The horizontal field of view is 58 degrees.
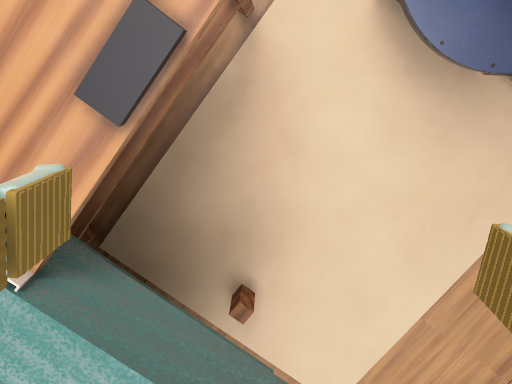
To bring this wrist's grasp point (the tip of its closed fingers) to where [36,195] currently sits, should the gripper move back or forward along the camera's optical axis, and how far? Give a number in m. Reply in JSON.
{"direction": "back", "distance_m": 0.032}

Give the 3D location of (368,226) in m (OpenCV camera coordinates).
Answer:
(0.323, 0.099, 1.331)

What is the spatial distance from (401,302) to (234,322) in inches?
20.04

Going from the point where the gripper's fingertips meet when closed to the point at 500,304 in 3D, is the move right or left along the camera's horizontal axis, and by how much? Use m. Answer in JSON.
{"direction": "right", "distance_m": 0.086}

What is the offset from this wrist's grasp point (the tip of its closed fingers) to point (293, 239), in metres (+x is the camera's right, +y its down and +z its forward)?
(0.100, 0.122, 1.150)

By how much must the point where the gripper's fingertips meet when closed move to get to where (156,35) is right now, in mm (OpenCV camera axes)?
(-115, -184, 298)

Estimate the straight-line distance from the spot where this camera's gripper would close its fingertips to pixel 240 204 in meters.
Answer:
1.127

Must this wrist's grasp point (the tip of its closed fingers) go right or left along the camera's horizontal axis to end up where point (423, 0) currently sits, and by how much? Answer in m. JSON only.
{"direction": "right", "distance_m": 0.332}

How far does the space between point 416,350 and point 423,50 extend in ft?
2.963

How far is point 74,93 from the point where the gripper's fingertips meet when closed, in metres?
0.401

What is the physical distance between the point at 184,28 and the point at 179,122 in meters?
0.781

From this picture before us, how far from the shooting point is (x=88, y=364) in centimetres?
59.0

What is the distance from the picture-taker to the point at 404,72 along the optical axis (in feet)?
3.983

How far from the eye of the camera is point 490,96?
1224 millimetres

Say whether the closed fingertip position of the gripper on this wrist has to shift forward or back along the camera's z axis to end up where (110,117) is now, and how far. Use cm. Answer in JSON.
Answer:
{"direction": "forward", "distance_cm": 32.3}

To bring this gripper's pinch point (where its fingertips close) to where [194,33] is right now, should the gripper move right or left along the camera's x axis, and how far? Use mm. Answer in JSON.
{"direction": "left", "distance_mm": 77}

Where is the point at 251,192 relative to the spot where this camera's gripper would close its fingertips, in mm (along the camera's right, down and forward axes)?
(-21, -15, 1115)

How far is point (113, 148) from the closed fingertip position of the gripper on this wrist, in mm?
403

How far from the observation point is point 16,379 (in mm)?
600

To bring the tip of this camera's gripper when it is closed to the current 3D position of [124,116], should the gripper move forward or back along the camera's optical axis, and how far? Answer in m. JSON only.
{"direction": "forward", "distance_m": 0.322}
